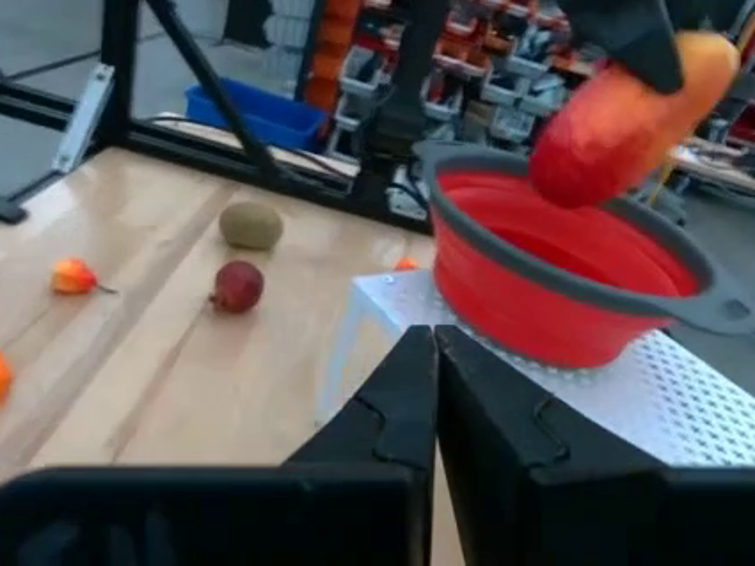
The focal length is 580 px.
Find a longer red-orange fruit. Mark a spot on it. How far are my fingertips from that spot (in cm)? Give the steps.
Where the fingertips would meet: at (429, 346), depth ≈ 10.9 cm
Longer red-orange fruit: at (610, 137), depth ≈ 29.8 cm
Forward = object depth - fingertip depth = 29.8 - 10.9 = 18.9 cm
Right of the fingertips ≈ 11.3 cm
Down from the fingertips ≈ -7.7 cm
Total distance = √(forward² + right² + down²) = √(18.9² + 11.3² + (-7.7)²) = 23.3 cm
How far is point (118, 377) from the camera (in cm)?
43.6
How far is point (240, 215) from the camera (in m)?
0.633
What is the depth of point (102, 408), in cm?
40.8
